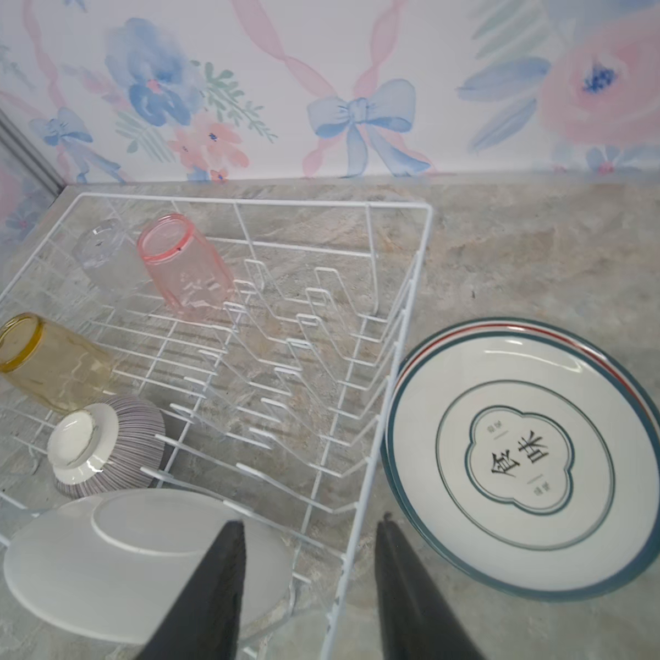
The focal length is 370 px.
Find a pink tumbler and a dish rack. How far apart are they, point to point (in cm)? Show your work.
Pink tumbler: pixel (189, 271), depth ≈ 39.5 cm
Dish rack: pixel (269, 379), depth ≈ 40.3 cm
Gap in the image plane ≈ 13.8 cm
Depth gap = 40.3 - 39.5 = 0.8 cm
Total distance = √(gap in the image plane² + depth gap²) = √(13.8² + 0.8²) = 13.8 cm
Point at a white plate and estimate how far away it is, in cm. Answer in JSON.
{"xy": [101, 562], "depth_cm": 20.1}
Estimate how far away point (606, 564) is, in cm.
23.1
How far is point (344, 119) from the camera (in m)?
0.49
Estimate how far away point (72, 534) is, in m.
0.22
